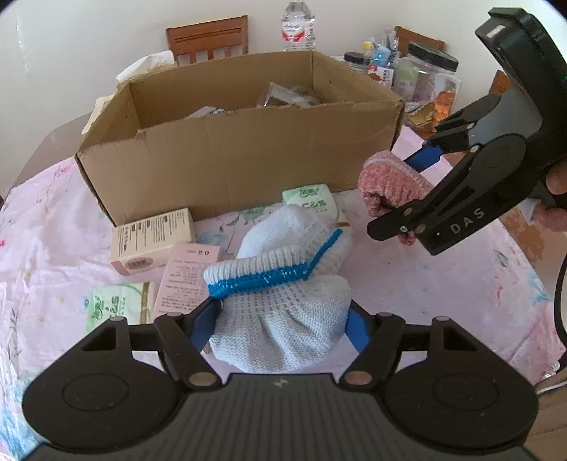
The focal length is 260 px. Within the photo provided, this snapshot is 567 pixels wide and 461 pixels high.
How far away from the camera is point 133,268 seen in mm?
205

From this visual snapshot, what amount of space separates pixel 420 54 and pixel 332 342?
0.426 metres

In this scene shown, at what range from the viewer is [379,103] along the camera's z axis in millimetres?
196

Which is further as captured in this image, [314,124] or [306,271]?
[314,124]

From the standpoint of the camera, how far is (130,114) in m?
0.292

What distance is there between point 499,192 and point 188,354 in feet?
0.488

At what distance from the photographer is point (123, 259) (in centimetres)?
19.3

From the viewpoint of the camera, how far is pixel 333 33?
3.554ft

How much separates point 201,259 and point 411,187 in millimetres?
167

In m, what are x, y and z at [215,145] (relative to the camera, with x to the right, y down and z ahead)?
(-0.050, -0.071, 0.189)

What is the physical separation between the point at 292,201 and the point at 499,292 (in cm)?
22.9

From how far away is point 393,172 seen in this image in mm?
185

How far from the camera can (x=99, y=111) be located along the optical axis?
1.445 feet

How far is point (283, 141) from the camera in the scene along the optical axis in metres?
0.203

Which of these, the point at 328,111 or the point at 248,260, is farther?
the point at 328,111

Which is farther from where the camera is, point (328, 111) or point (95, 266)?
point (95, 266)

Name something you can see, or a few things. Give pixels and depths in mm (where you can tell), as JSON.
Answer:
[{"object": "pink carton", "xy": [188, 280], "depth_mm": 176}, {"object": "blue band", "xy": [260, 280]}]

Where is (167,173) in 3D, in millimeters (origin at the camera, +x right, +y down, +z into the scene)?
(-92, -53, 196)
